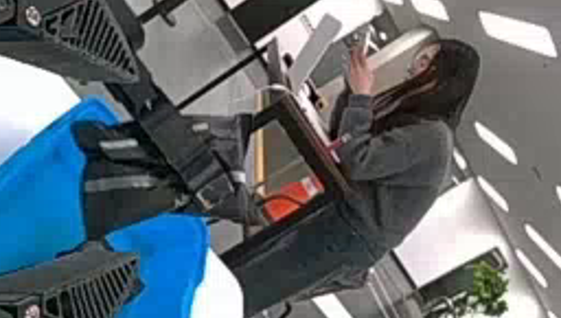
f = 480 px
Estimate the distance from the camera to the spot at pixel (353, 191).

about 143 centimetres

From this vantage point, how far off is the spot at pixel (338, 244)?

about 146 centimetres

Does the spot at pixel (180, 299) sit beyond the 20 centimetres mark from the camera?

yep

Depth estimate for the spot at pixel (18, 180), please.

about 48 centimetres

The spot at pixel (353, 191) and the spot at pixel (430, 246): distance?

about 608 centimetres

